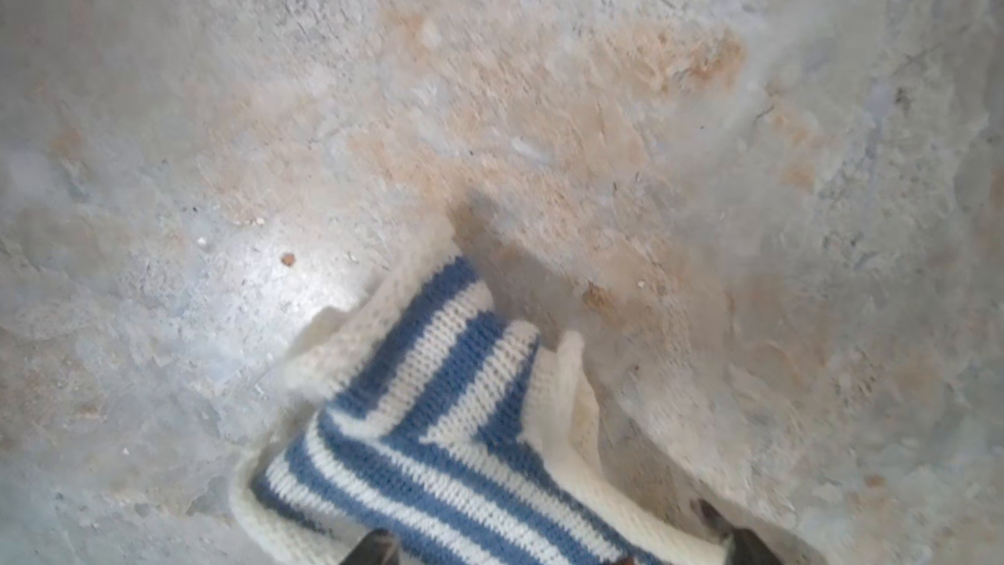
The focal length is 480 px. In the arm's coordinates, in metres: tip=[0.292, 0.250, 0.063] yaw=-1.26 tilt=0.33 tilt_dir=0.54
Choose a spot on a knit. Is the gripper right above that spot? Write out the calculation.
Knit: at (444, 448)
Going straight down, the gripper lands at: (553, 487)
Offset right in the picture ≈ -0.026 m
Offset up in the picture ≈ 0.010 m
Picture right, in the arm's axes = (cos(yaw), sin(yaw)) = (cos(-1.26), sin(-1.26)) = (0.306, -0.952)
Picture up, in the arm's axes = (-sin(yaw), cos(yaw)) = (0.952, 0.306)
Move = offset right · picture right + offset up · picture up = -0.026 · (0.306, -0.952) + 0.010 · (0.952, 0.306) = (0.002, 0.028) m
New position = tip + move = (0.292, 0.250) + (0.002, 0.028) = (0.294, 0.278) m
Distance to move = √(0.002² + 0.028²) = 0.028 m
Lined up (within 0.02 m)? 0.028 ≥ 0.02, so no
